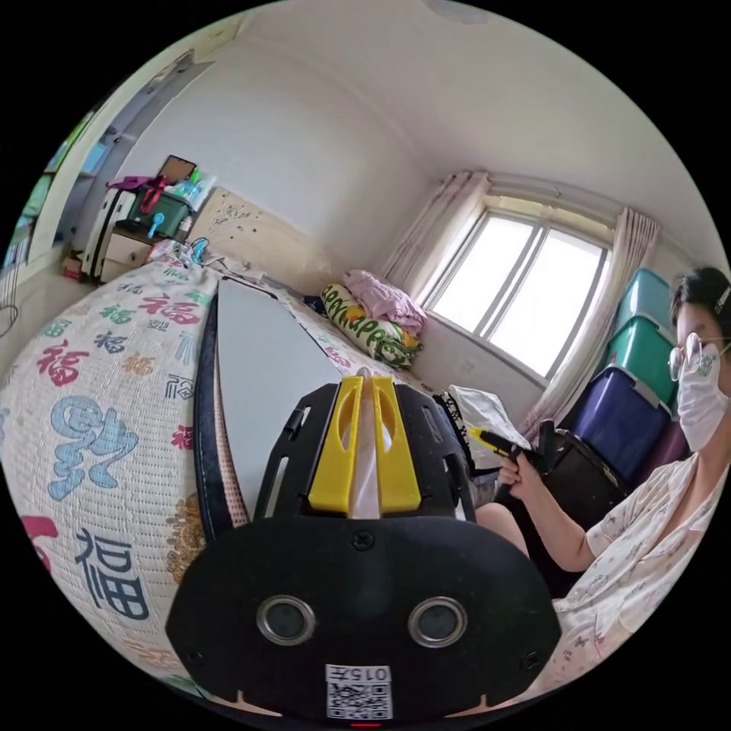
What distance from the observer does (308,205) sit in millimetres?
2295

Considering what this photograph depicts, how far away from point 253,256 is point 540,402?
3.425 m

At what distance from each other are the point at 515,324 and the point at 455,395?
1723 mm

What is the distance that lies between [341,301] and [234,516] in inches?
96.38

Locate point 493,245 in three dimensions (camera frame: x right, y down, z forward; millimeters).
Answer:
(1846, -1848, 2474)

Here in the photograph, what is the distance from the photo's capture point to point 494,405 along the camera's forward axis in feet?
3.799

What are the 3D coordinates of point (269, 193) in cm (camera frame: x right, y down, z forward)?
(-122.8, -223.8, 194.9)

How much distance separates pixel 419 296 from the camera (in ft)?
9.203

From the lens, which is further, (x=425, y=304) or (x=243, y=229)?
(x=425, y=304)

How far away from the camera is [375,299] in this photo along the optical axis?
2143mm

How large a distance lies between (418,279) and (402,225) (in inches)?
51.69

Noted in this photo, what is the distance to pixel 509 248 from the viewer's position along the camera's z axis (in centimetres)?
230.4

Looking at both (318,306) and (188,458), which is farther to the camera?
(318,306)

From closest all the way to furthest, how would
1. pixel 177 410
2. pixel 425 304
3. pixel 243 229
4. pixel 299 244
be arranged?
pixel 177 410 → pixel 243 229 → pixel 299 244 → pixel 425 304

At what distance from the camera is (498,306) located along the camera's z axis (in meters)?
2.289

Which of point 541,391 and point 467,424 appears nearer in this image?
point 467,424

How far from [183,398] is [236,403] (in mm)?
136

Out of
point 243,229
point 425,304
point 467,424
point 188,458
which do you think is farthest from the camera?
point 425,304

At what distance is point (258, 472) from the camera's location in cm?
35.6

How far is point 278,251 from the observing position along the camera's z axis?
2404 mm

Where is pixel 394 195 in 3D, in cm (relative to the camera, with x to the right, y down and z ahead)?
(45.3, -289.4, 277.6)

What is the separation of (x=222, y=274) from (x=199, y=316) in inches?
48.71

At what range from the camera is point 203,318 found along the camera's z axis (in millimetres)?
779
